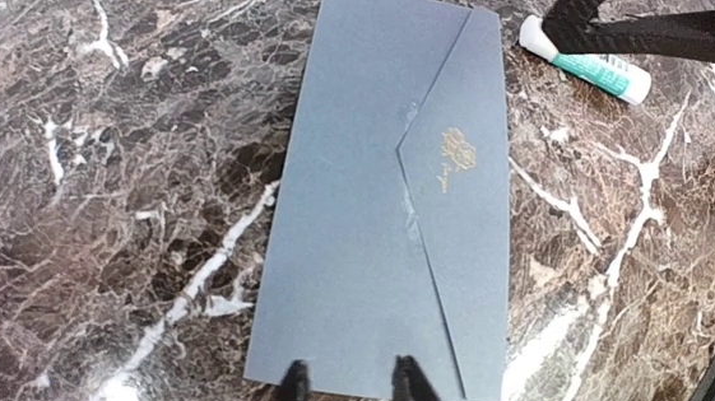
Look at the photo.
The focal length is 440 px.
Please work out how wide the envelope is. Report lengths in inches. Answer in JSON.
Answer:
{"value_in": 4.2}
So how far away from us is the envelope in this picture? Report lengths in inches. Answer in JSON.
Answer:
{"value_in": 7.2}
How far does the glue stick lie from the point of view of this shot? Report lengths in inches. Answer in JSON.
Answer:
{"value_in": 8.9}
